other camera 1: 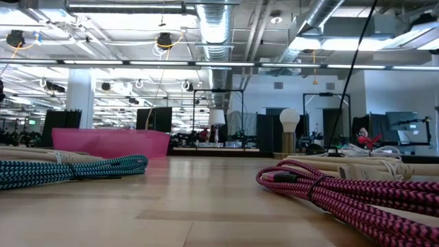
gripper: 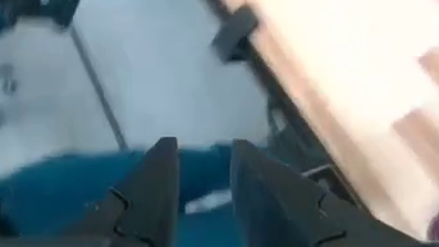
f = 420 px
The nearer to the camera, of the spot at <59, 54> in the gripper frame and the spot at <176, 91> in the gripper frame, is the spot at <176, 91> in the gripper frame.
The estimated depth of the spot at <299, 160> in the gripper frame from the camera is 0.3 metres.
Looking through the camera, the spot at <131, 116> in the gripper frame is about 2.1 metres away.
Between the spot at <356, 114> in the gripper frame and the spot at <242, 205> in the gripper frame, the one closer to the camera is the spot at <242, 205> in the gripper frame.
